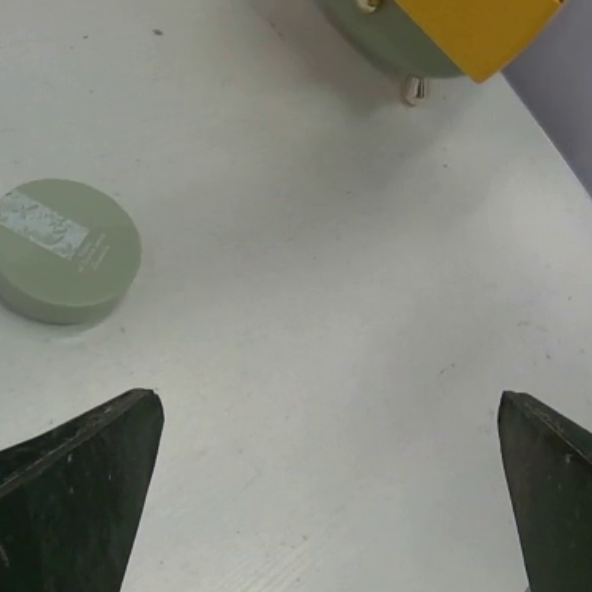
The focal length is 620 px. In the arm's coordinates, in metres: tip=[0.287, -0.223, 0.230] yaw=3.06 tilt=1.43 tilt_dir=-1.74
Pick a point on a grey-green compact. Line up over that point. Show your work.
Grey-green compact: pixel (60, 250)
Where the gripper would land: (115, 550)
Offset right in the picture ≈ -0.061 m
Offset up in the picture ≈ 0.138 m
Picture right, in the arm's axes = (cos(yaw), sin(yaw)) = (cos(3.06), sin(3.06)) = (-0.997, 0.082)
Picture up, in the arm's axes = (-sin(yaw), cos(yaw)) = (-0.082, -0.997)
Move = offset right × picture right + offset up × picture up = -0.061 × (-0.997, 0.082) + 0.138 × (-0.082, -0.997) = (0.050, -0.143) m
Goal = tip + move = (0.287, -0.223) + (0.050, -0.143) = (0.337, -0.366) m
Length of the move = √(0.050² + (-0.143)²) = 0.151 m
Lined up before the move (within 0.02 m)? 0.151 ≥ 0.02, so no
